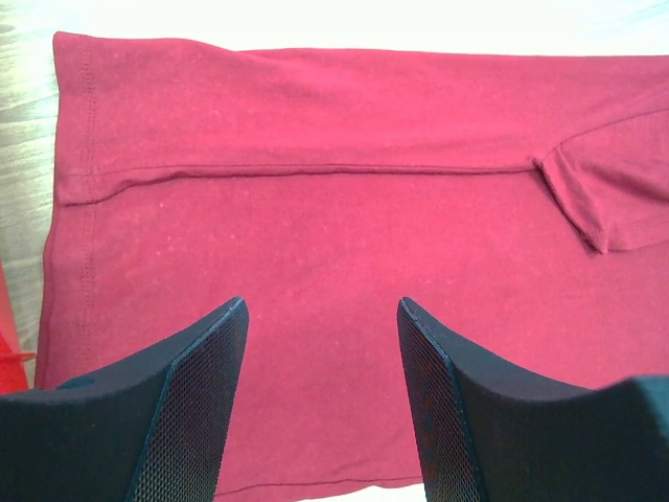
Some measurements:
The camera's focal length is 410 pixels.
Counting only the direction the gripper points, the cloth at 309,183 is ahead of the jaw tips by 7 in.
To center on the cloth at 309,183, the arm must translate left.
